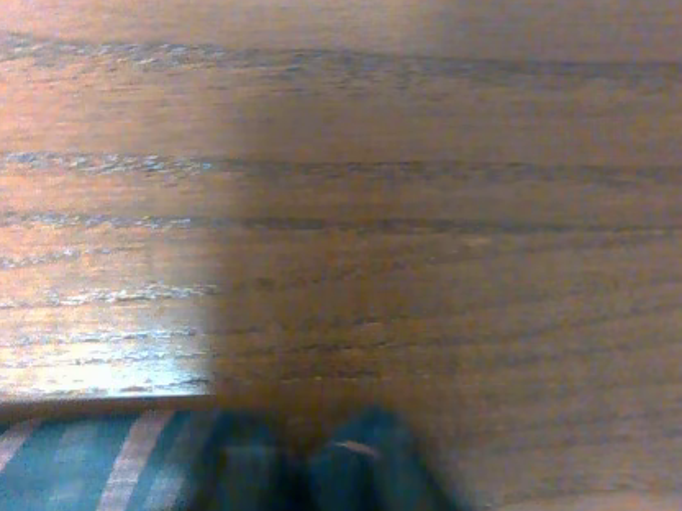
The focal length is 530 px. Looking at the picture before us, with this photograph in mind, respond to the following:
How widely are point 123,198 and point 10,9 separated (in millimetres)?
39

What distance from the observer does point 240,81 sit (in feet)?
0.305

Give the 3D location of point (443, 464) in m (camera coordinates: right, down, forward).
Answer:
(0.019, 0.039, 0.099)

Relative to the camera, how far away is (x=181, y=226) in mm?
95

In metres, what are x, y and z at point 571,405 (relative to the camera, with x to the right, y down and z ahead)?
(0.042, 0.027, 0.099)

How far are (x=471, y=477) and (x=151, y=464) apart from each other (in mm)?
59

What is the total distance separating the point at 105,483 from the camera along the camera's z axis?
95mm

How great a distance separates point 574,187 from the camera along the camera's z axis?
0.096m

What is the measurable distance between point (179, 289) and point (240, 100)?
3.6cm

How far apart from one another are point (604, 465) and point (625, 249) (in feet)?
0.132

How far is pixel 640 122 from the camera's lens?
95mm

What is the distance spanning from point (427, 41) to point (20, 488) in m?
0.109

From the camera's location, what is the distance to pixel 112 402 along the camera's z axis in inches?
3.83

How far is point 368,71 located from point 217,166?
3.1 centimetres

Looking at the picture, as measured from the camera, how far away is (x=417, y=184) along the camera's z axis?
95 millimetres

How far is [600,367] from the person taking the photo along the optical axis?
3.87 inches

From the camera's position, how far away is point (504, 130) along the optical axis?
0.095 m

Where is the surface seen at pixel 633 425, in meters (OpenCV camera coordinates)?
(0.053, 0.031, 0.099)
